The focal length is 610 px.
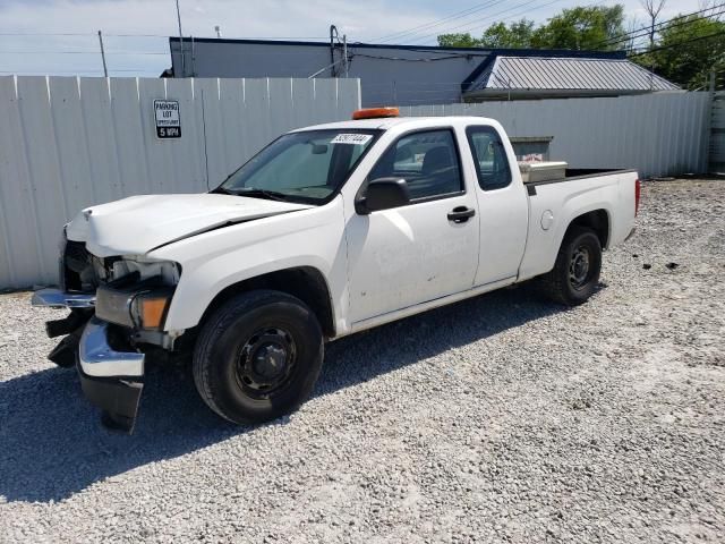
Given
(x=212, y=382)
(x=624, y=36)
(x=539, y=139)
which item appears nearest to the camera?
(x=212, y=382)

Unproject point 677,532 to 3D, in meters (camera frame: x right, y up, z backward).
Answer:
(1.42, -1.17, -2.75)

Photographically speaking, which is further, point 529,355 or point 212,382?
point 529,355

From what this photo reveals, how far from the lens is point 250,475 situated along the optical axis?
10.9ft

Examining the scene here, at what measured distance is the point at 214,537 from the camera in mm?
2822

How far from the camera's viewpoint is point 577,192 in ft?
19.0

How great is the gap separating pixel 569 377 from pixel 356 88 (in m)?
5.94

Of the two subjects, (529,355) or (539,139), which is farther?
(539,139)

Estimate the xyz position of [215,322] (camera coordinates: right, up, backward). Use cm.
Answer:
(-85, -29, -352)

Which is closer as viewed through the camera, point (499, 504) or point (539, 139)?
point (499, 504)

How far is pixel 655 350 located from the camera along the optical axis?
192 inches

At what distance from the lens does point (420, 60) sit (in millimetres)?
24312

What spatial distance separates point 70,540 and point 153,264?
57.4 inches

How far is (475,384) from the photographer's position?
4359 mm

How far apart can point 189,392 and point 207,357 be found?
3.42 feet

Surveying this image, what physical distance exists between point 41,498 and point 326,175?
8.63 ft

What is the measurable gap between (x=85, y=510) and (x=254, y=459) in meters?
0.89

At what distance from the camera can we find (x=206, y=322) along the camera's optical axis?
3.62m

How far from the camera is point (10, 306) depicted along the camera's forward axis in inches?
258

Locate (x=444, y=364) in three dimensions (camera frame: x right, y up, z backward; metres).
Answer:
(0.64, -0.72, -4.74)

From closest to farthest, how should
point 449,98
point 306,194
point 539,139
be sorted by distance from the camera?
point 306,194 < point 539,139 < point 449,98

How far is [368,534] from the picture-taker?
9.25 feet

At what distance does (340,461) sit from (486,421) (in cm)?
99
